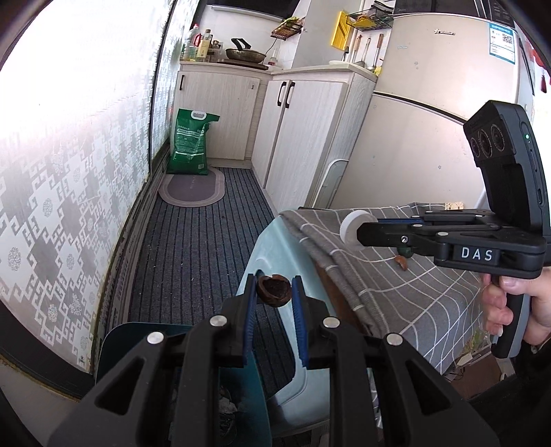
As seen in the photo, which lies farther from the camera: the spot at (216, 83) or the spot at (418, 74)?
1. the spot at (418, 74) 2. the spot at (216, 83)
2. the spot at (216, 83)
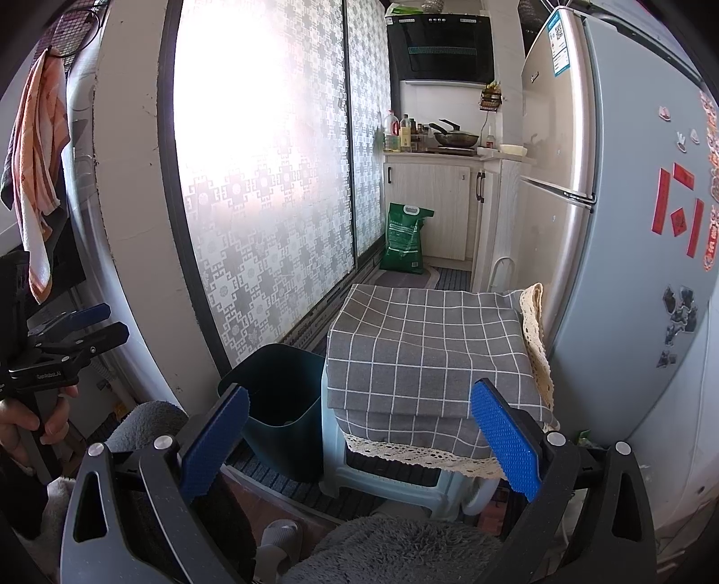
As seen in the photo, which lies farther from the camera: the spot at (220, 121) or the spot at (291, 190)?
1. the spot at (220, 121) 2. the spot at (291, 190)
2. the spot at (291, 190)
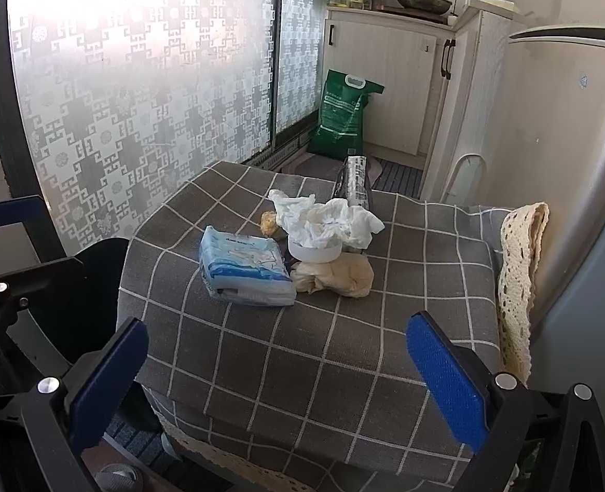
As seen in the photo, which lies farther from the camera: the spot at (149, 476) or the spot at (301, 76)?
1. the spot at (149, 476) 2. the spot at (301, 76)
2. the spot at (301, 76)
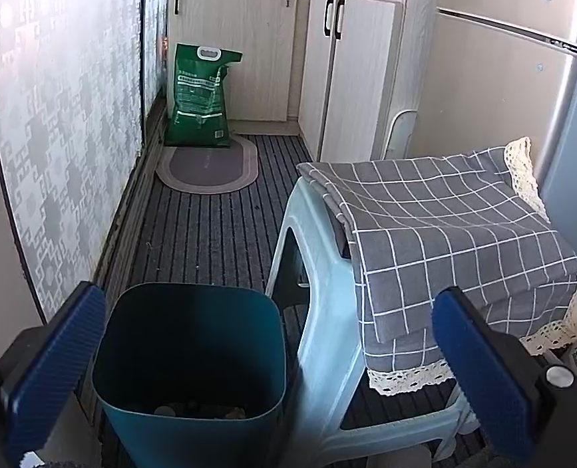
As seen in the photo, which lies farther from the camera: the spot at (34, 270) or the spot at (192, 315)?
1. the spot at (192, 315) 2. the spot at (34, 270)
1. the spot at (192, 315)
